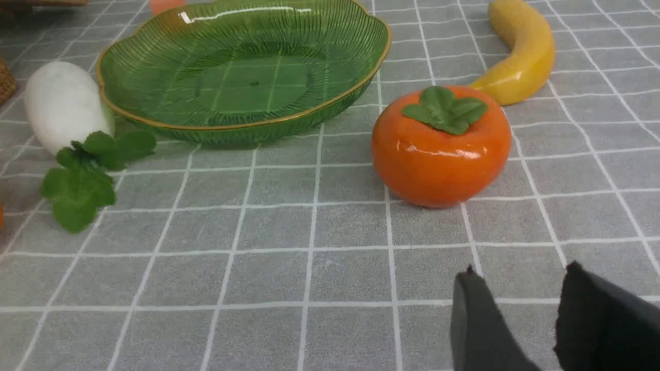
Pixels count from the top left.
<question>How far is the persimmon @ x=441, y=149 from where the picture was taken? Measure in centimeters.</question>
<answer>25 centimeters</answer>
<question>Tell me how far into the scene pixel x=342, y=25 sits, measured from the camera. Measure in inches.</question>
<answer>18 inches</answer>
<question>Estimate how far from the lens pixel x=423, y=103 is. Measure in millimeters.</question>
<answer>268 millimeters</answer>
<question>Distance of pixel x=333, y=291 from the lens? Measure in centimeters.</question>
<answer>26 centimeters</answer>
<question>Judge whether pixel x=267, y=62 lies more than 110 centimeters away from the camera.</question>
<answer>no</answer>
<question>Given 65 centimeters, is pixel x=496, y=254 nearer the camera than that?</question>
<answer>yes</answer>
